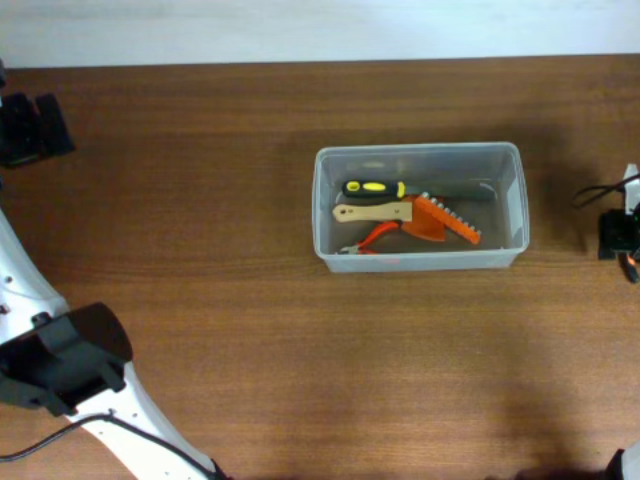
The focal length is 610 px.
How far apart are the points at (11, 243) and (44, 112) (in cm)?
23.0
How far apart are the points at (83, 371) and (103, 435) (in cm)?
8.2
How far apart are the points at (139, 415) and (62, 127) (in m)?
0.32
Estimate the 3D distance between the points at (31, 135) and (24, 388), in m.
0.28
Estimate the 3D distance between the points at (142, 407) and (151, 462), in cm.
6.2
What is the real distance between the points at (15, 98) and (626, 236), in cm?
76.1
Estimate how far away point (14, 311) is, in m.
0.47
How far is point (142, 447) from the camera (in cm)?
60.0
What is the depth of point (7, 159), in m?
0.63
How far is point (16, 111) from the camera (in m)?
0.64
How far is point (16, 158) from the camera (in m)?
0.63
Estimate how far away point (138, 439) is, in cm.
59.4
